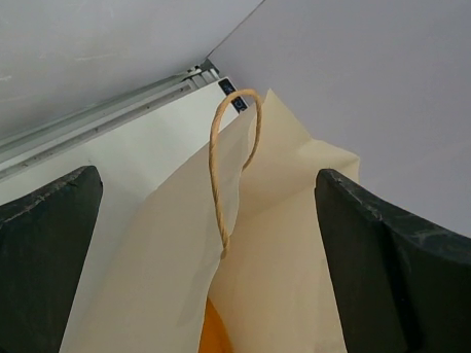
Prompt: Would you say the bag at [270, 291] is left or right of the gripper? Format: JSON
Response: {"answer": "right"}

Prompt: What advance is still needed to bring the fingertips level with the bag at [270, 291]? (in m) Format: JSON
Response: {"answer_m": 0.048}

